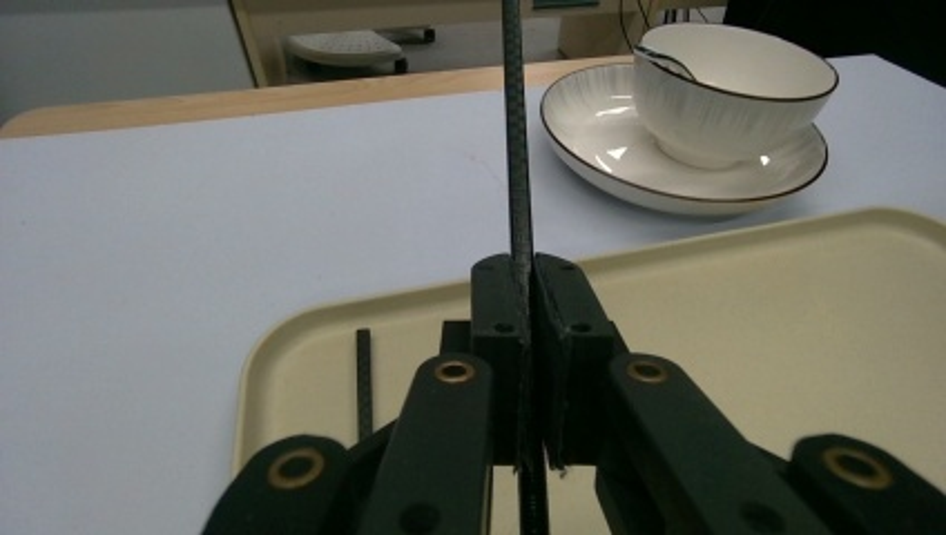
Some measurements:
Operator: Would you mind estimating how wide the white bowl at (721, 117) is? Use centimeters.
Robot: 10.2
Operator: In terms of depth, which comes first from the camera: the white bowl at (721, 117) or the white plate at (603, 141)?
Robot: white bowl
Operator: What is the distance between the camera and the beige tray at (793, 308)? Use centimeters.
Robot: 23.8
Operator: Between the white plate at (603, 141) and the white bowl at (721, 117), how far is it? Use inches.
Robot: 3.5
